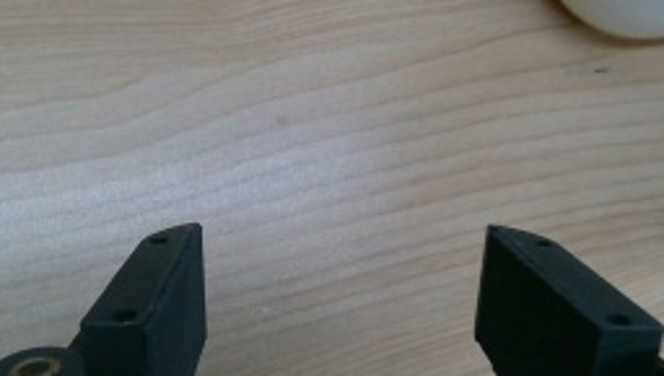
### Is pixel <328, 177> nearer the camera than pixel <50, 206>, or is it the reverse? Format: JSON
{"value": "pixel <50, 206>"}

### Is pixel <649, 374> located more distant from the camera compared to pixel <281, 92>? Format: JSON
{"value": false}

### Find the distance between pixel <535, 195> and the camera. In cm, please. Format: JSON
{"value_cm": 18.4}

### Need depth of pixel <369, 372> from the camera. In cm, please. Format: JSON
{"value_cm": 14.7}

### What depth would a depth sensor at the camera report for pixel <499, 66> (cm)? Format: JSON
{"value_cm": 20.1}

